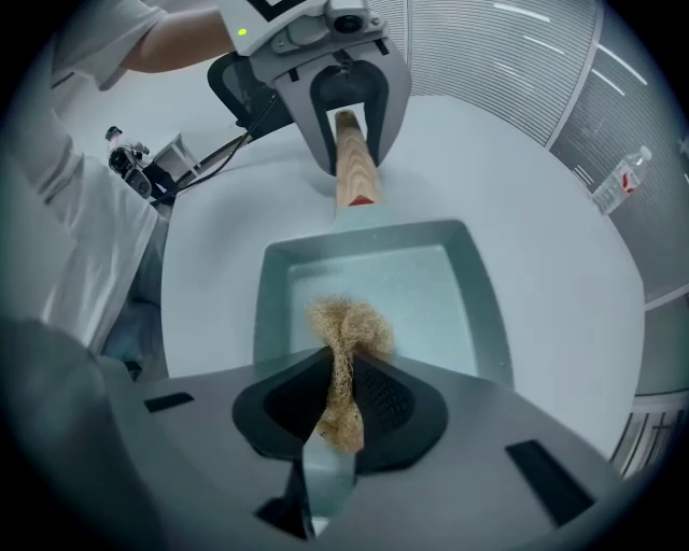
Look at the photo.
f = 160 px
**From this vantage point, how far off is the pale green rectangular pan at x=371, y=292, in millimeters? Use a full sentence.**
Looking through the camera, the pale green rectangular pan at x=371, y=292 is about 128 mm away.

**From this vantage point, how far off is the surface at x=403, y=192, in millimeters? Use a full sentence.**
Looking through the camera, the surface at x=403, y=192 is about 167 mm away.

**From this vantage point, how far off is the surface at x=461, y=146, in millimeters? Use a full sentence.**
Looking through the camera, the surface at x=461, y=146 is about 197 mm away.

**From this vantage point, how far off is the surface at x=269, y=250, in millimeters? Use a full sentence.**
Looking through the camera, the surface at x=269, y=250 is about 121 mm away.

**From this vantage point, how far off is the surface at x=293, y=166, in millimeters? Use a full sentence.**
Looking through the camera, the surface at x=293, y=166 is about 218 mm away.

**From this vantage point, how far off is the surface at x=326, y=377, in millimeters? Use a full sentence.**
Looking through the camera, the surface at x=326, y=377 is about 93 mm away.

